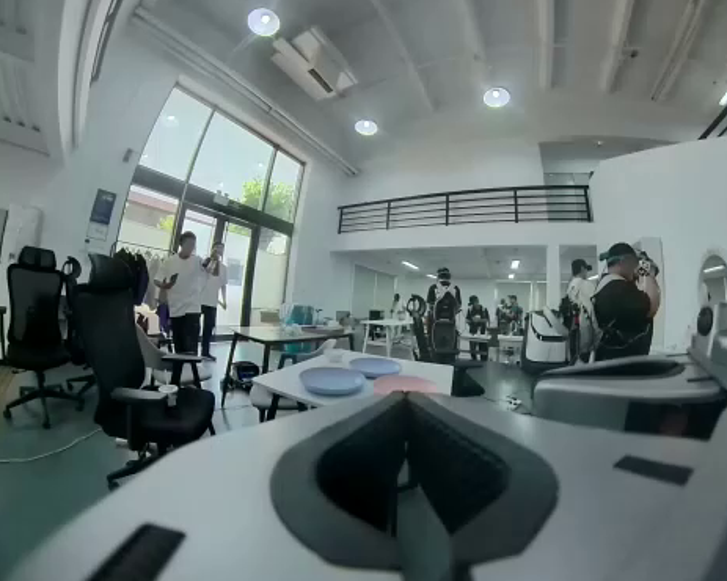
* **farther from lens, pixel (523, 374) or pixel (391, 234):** pixel (391, 234)
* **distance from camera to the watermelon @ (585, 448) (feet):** Watermelon not visible
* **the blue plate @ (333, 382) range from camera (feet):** 3.0
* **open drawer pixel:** Can't see any open drawer
